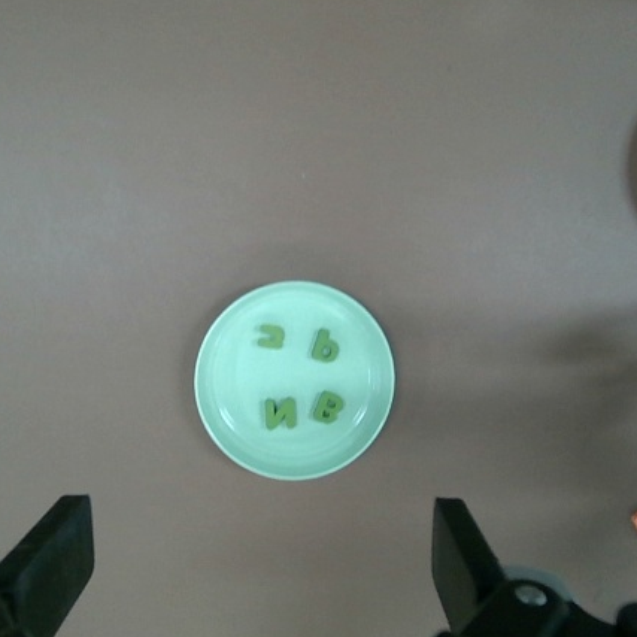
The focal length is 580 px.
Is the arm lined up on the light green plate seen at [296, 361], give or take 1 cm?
no
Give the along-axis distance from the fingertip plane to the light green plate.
43.2 cm
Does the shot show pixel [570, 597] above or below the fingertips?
below
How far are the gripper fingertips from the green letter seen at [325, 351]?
43.3 cm
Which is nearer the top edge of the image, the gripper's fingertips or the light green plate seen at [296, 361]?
the light green plate seen at [296, 361]
